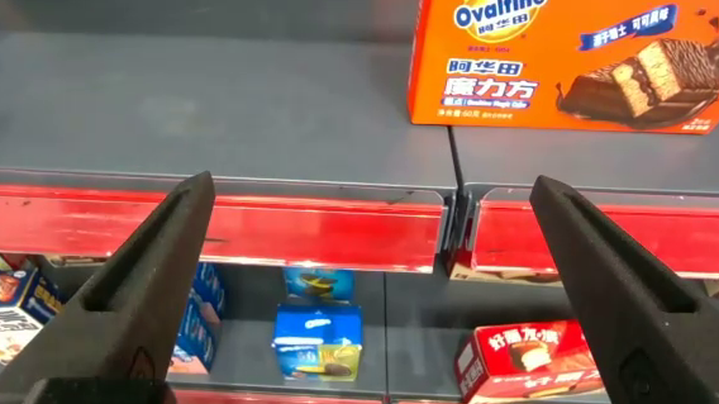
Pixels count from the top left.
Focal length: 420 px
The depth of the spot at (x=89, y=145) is two hundred eighteen millimetres.
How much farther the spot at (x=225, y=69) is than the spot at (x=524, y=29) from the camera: seventy-seven millimetres.
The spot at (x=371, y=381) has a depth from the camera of five hundred twenty-one millimetres.
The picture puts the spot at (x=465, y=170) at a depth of two hundred ten millimetres.
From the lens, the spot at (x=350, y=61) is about two hundred sixty-nine millimetres away.
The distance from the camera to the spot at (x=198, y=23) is two hundred ninety-eight millimetres.
